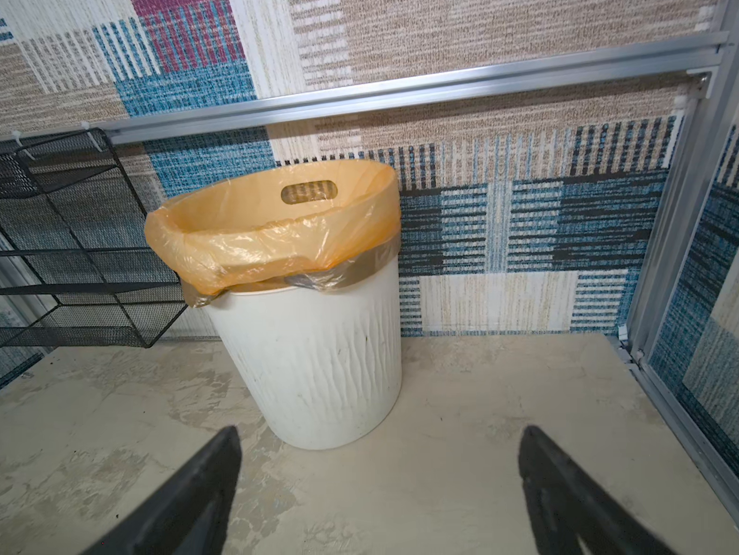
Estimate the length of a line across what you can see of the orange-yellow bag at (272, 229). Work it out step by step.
Actual span ≈ 23.4 cm
Edge pixels: (146, 239), (400, 219)
Span in pixels = sqrt((400 - 146)^2 + (239 - 219)^2) = 255 px
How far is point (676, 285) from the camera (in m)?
0.456
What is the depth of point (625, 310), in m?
0.524
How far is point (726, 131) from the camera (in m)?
0.363
